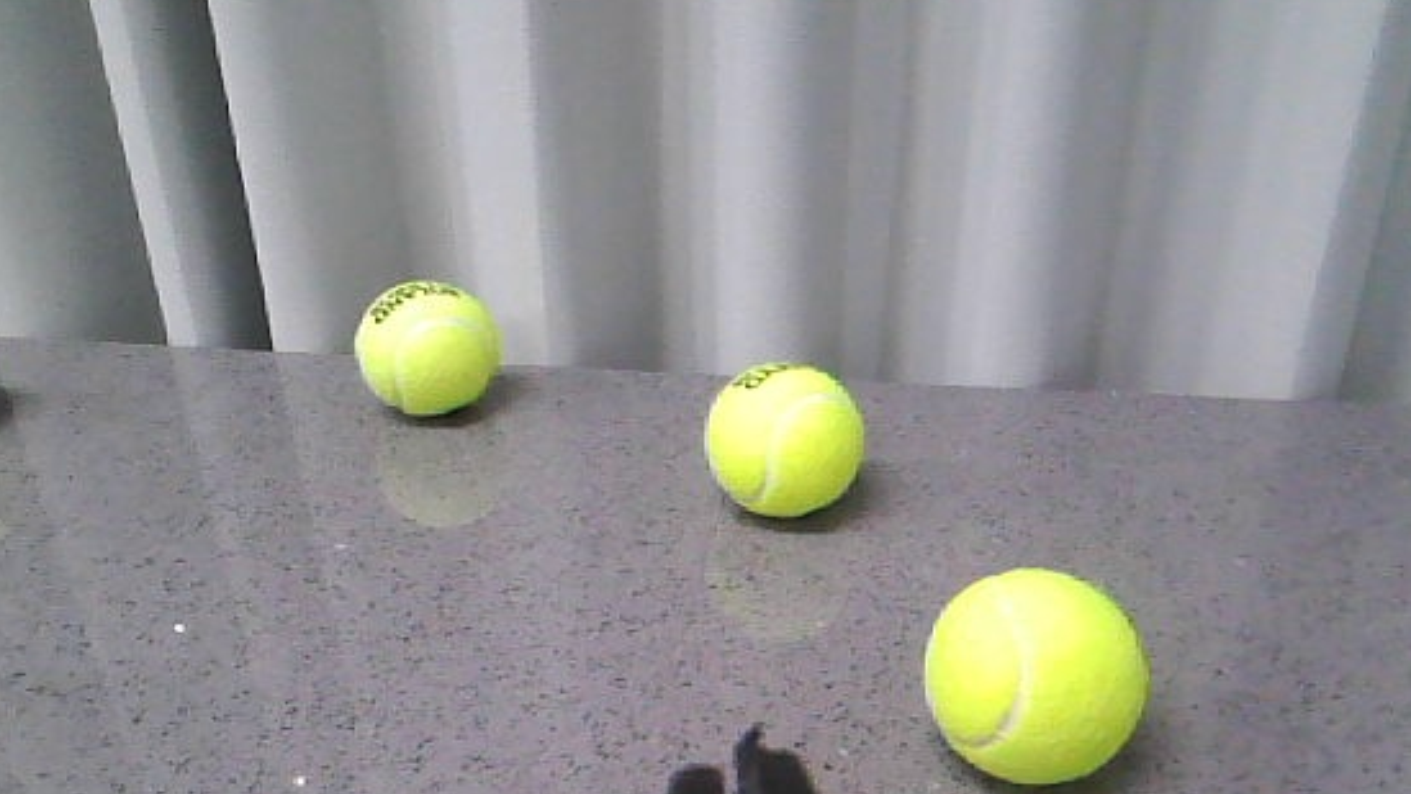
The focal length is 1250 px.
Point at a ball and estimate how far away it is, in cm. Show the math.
Pixel: (1034, 671)
Opposite edges: (923, 677), (1150, 677)
Span in pixels = 1150 - 923 = 227 px
True span ≈ 6.7 cm
Distance = focal length · true span / span in pixels = 1250 · 6.7 / 227 = 36.9 cm
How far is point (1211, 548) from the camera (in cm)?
52.2
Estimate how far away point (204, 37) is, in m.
0.67
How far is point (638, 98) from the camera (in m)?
0.65
